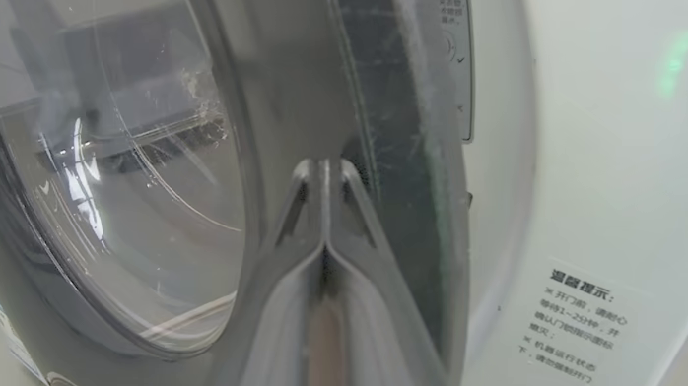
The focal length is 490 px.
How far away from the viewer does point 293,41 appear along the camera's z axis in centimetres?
11.5

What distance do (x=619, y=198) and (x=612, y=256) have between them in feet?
0.07

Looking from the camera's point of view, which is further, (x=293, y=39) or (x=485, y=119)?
(x=485, y=119)

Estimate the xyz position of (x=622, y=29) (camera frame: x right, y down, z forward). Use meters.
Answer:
(0.080, -0.048, 0.142)

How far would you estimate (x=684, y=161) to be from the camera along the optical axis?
149mm

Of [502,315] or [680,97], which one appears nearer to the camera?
[680,97]

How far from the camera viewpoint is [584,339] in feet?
0.63

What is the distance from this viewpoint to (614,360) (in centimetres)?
19.0

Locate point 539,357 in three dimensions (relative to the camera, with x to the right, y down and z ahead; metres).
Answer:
(0.078, 0.066, 0.205)

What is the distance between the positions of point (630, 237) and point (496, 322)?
0.222 feet

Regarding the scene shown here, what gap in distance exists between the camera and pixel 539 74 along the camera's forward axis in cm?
17.0

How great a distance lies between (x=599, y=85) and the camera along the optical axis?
15.4cm

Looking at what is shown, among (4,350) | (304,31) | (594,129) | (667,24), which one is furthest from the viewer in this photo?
(4,350)

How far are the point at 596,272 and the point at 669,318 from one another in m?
0.03

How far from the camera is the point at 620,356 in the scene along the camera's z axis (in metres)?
0.19

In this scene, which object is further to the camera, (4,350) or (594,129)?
(4,350)

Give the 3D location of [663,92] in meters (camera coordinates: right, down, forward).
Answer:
(0.092, -0.030, 0.144)

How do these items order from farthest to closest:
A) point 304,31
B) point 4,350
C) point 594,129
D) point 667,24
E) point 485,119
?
point 4,350, point 485,119, point 594,129, point 667,24, point 304,31

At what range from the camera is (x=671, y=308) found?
6.71 inches

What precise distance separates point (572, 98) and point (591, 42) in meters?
0.02

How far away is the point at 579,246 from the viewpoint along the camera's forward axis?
17.7cm

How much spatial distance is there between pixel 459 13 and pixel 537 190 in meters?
0.07
